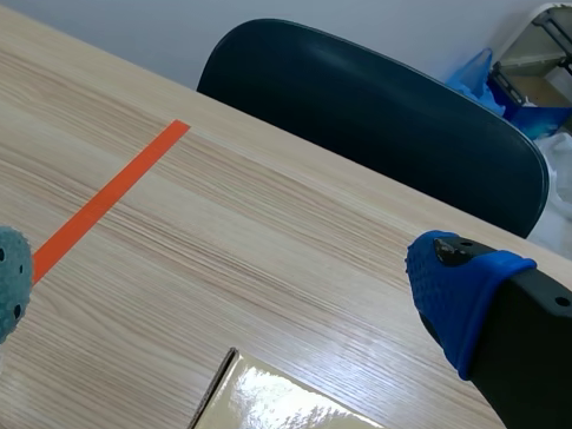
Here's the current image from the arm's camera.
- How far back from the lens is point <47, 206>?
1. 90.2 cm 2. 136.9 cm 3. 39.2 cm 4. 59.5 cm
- 3. 39.2 cm
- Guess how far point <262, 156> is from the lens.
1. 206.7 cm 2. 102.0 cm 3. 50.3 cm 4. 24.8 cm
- 3. 50.3 cm
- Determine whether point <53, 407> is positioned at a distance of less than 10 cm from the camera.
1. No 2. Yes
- 1. No
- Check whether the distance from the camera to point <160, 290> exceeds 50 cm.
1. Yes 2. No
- 2. No
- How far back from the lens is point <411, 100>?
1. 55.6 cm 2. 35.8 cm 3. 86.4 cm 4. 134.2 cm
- 1. 55.6 cm
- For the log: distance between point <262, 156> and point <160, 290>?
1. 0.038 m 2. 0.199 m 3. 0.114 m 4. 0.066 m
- 2. 0.199 m
